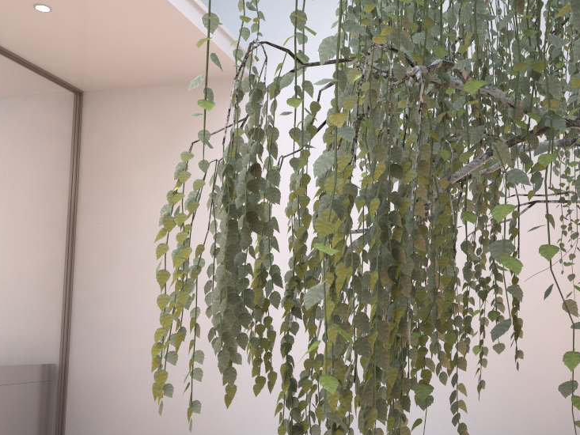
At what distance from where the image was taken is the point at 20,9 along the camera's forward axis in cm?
365

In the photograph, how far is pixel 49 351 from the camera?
4.25 metres

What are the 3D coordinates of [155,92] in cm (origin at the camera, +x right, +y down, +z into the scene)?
(-81, -76, 451)

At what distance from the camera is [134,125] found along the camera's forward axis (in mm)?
4522

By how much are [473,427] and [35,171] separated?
290 cm

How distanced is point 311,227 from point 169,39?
1.26 m

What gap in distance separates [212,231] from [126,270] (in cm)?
337

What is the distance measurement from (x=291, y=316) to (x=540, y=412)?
2.77m

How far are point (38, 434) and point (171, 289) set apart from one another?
1055mm

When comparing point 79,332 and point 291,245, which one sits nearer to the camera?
point 291,245

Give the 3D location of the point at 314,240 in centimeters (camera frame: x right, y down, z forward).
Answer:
(4, 4, 114)

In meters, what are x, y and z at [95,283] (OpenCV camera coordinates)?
(-1.14, 0.41, 4.41)

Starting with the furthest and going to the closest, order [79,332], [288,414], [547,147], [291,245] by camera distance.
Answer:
[79,332] > [288,414] > [291,245] > [547,147]

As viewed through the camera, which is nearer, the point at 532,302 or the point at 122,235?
the point at 532,302

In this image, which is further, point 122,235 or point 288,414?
point 122,235

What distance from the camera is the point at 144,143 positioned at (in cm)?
447

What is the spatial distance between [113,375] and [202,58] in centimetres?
192

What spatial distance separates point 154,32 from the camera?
380 cm

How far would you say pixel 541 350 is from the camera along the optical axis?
339 cm

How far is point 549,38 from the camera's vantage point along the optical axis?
95cm

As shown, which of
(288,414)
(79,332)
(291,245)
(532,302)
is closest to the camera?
(291,245)

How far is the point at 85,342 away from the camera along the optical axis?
4362 millimetres

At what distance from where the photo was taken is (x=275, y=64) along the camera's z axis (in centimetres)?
426
